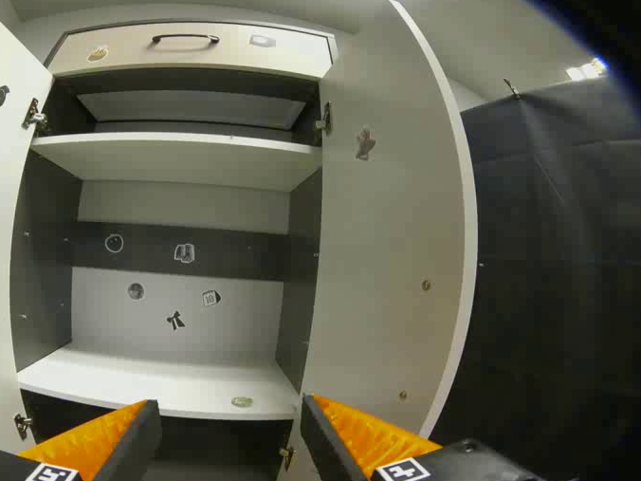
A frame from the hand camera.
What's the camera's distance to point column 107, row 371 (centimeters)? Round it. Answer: 40 centimeters
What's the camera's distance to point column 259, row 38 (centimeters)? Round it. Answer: 43 centimeters
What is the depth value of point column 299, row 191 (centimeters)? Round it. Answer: 65 centimeters
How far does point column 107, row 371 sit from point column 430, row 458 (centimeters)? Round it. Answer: 57 centimeters
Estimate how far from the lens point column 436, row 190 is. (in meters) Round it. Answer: 0.22 meters
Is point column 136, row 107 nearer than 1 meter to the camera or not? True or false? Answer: True
